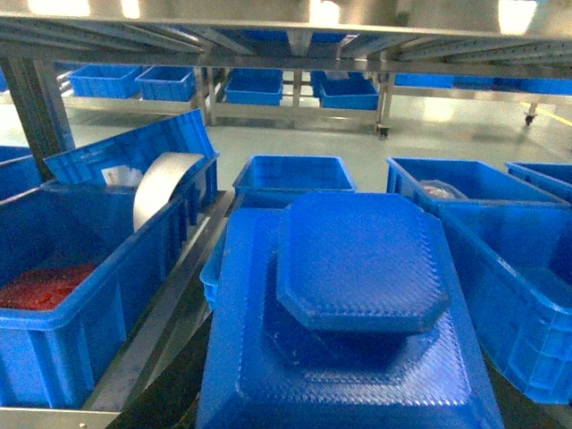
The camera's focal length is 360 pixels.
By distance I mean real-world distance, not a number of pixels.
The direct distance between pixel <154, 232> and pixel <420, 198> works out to 64.6 cm.
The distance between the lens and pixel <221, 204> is 121.3 cm.
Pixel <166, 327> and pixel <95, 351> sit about 12.9 cm from each other.
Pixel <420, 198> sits 92.9 cm from the camera.
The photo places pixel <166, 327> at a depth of 61.3 cm.
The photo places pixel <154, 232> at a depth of 70.0 cm.
